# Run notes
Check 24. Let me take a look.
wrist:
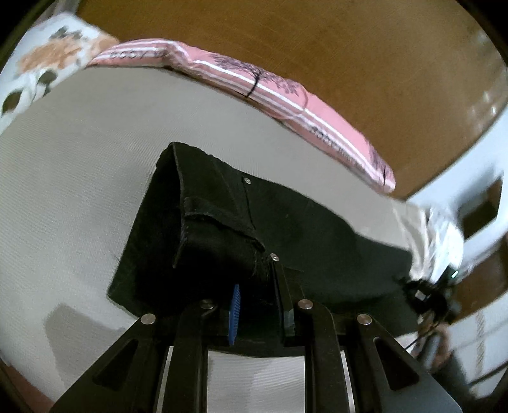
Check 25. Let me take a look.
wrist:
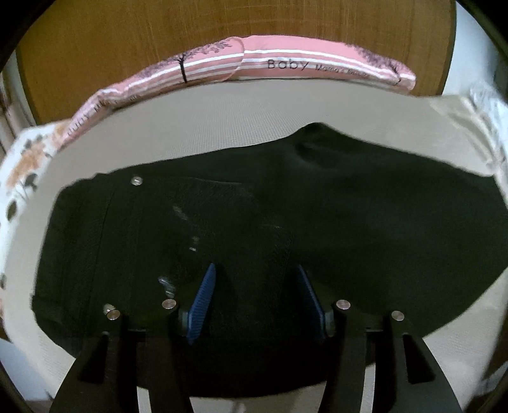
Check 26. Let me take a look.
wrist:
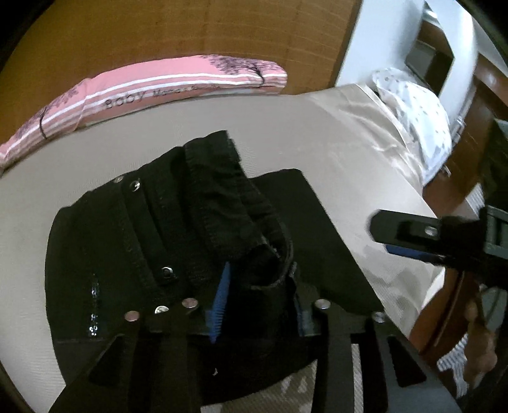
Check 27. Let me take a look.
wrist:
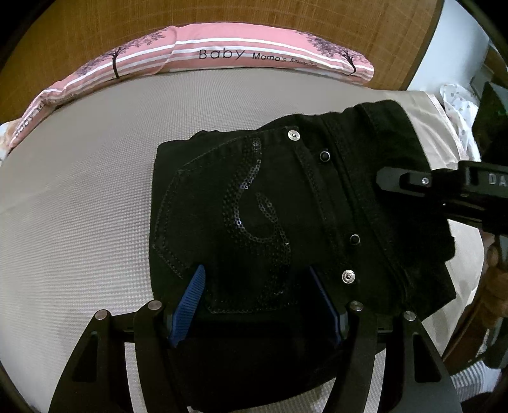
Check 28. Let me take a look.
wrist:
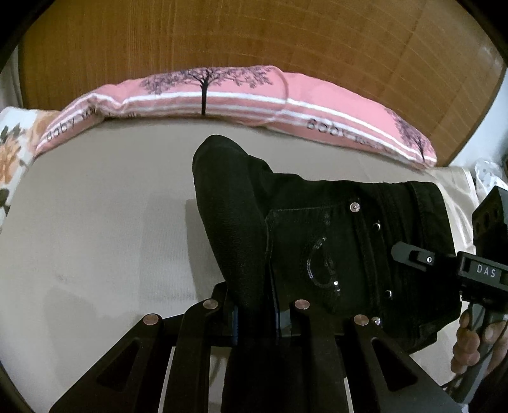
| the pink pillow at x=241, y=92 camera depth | 11.2 inches. |
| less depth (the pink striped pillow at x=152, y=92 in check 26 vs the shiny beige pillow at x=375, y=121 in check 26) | The pink striped pillow. |
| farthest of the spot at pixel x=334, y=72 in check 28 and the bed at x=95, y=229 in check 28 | The spot at pixel x=334, y=72 in check 28. |
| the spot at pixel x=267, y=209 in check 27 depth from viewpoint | 5.1 inches. |
